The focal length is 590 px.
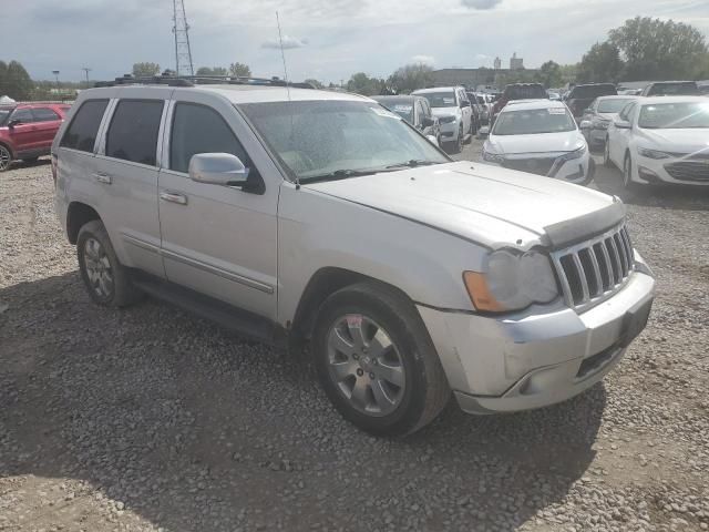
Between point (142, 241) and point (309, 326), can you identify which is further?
point (142, 241)

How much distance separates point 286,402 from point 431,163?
73.3 inches

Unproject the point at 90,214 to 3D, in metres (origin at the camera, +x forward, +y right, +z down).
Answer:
(5.17, -2.31, -0.45)

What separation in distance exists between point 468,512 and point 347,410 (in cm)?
87

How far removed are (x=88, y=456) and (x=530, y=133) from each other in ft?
29.4

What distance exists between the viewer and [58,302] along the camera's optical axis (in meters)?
5.39

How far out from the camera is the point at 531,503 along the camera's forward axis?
267 centimetres

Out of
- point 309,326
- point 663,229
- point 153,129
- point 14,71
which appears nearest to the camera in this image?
point 309,326

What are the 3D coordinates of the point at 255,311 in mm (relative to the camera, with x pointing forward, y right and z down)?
(3674, -616, 285)

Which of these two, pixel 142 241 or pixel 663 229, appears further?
pixel 663 229

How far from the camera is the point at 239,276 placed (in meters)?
3.64

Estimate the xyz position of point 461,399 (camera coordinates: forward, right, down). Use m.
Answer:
(2.79, 0.50, 0.63)

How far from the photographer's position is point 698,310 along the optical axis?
475 centimetres

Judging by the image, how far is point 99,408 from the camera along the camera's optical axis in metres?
3.57

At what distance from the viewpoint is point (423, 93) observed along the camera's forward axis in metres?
17.6

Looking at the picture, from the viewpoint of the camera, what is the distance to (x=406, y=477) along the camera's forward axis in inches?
114

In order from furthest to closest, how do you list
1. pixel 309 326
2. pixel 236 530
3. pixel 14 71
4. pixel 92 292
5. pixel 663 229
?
pixel 14 71 > pixel 663 229 > pixel 92 292 > pixel 309 326 > pixel 236 530

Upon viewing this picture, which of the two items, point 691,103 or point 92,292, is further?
point 691,103

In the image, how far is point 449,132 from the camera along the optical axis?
50.3 ft

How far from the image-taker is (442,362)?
277 cm

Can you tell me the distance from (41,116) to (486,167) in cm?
1499

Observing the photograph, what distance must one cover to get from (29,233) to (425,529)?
24.7 ft

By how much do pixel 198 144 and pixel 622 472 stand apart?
3.14 m
